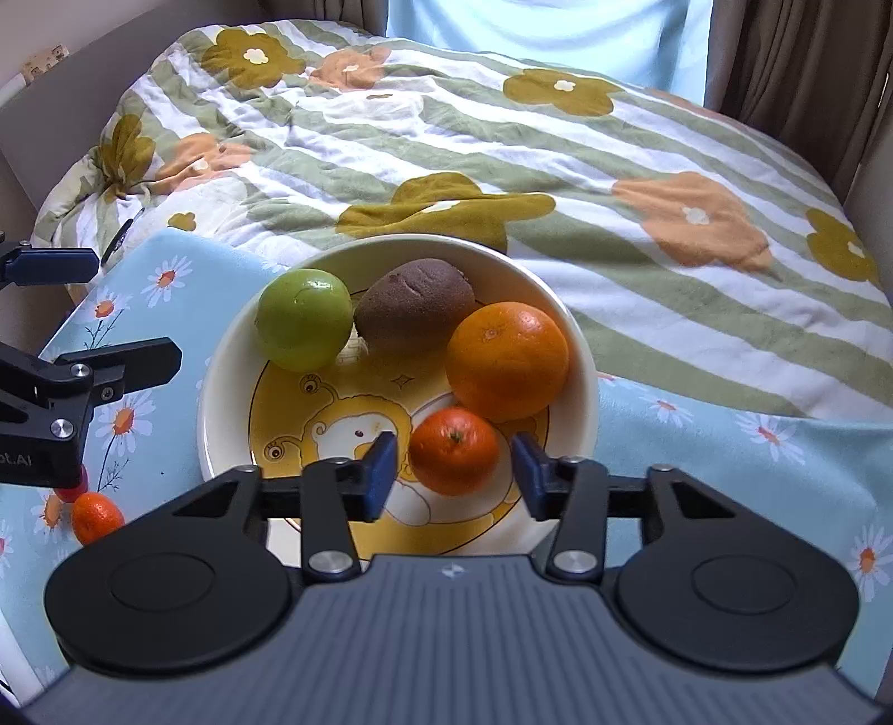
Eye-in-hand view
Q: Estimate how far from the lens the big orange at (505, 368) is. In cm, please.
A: 17.6 cm
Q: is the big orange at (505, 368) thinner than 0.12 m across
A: yes
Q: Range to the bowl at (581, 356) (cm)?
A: 18.9 cm
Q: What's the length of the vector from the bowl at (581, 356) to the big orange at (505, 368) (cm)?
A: 4.0 cm
